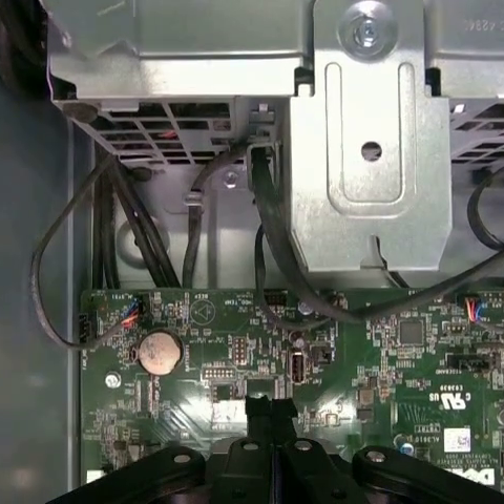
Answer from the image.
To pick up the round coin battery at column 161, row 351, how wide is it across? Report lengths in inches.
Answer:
0.9 inches
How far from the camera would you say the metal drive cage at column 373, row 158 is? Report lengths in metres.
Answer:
The metal drive cage at column 373, row 158 sits about 0.125 metres away.
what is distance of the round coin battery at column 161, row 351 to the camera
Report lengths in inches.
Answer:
I'd estimate 7.8 inches.
